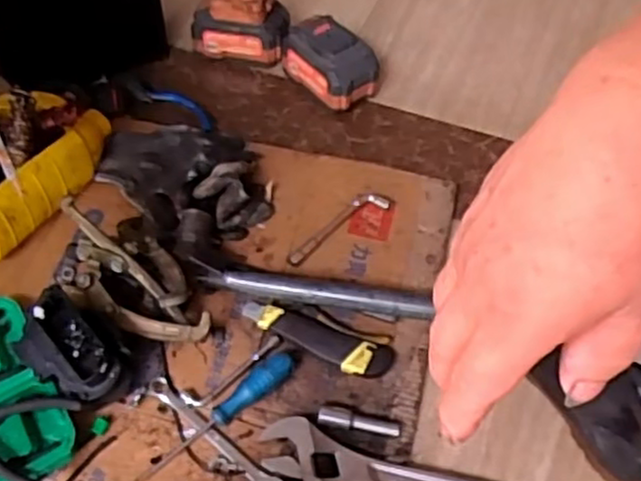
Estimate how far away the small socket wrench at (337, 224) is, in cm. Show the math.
Opposite edges: (286, 261), (388, 197)
Physical span across the view ≈ 13.8 cm
Span in pixels = sqrt((388 - 286)^2 + (261 - 197)^2) = 120 px
Focal length ≈ 700 px
Distance = focal length * physical span / span in pixels = 700 * 13.8 / 120 = 80.5 cm
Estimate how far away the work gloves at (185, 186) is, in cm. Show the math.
Opposite edges: (98, 179), (263, 183)
Physical span across the view ≈ 20.0 cm
Span in pixels = sqrt((263 - 98)^2 + (183 - 179)^2) = 165 px
Distance = focal length * physical span / span in pixels = 700 * 20.0 / 165 = 84.8 cm
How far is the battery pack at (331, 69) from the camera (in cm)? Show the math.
Opposite edges: (289, 28), (374, 94)
Physical span across the view ≈ 14.2 cm
Span in pixels = sqrt((374 - 289)^2 + (94 - 28)^2) = 108 px
Distance = focal length * physical span / span in pixels = 700 * 14.2 / 108 = 92.0 cm
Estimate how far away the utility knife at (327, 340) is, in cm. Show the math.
Opposite edges: (240, 308), (392, 367)
Physical span across the view ≈ 16.9 cm
Span in pixels = sqrt((392 - 240)^2 + (367 - 308)^2) = 163 px
Distance = focal length * physical span / span in pixels = 700 * 16.9 / 163 = 72.6 cm
